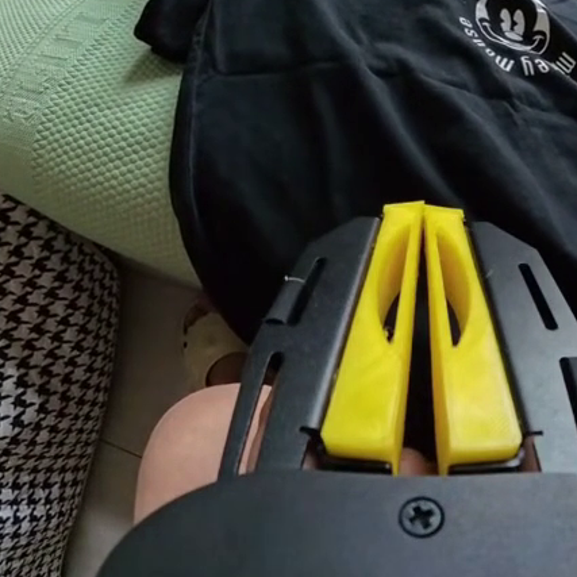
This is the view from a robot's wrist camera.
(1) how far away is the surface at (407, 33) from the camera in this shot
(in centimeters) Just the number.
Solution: 27
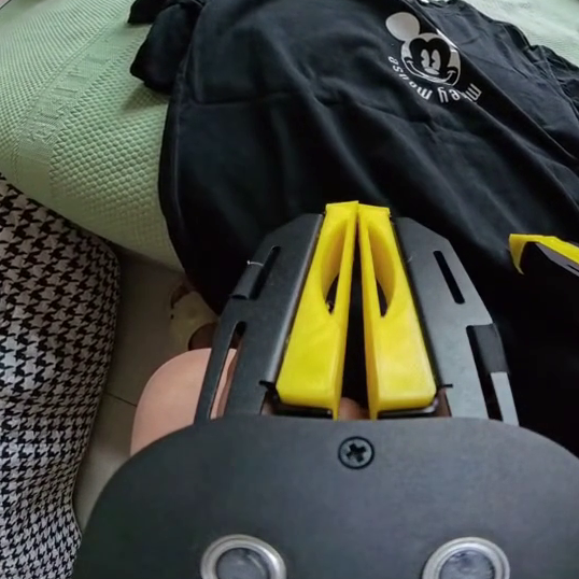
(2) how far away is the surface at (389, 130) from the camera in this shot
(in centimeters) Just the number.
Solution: 26
